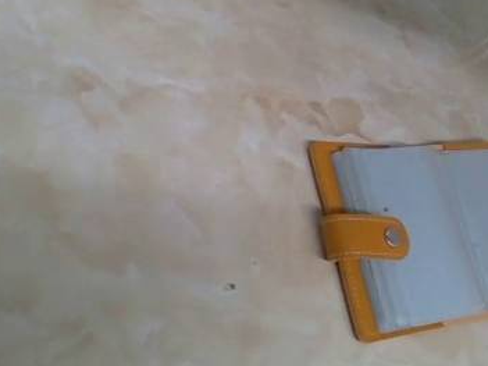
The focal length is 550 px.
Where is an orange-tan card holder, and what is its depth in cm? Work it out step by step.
Position in the image: (441, 237)
Opposite edges: (416, 146), (453, 322)
Size in pixels = √((453 − 416)² + (322 − 146)²) = 180 px
Real size ≈ 9.7 cm
Distance from the camera = focal length × real size / size in pixels = 550 × 9.7 / 180 = 29.6 cm
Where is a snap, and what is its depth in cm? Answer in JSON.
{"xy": [392, 238], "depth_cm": 26.2}
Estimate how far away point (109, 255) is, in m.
0.22
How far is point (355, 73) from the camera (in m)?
0.34
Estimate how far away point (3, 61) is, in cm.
22.7
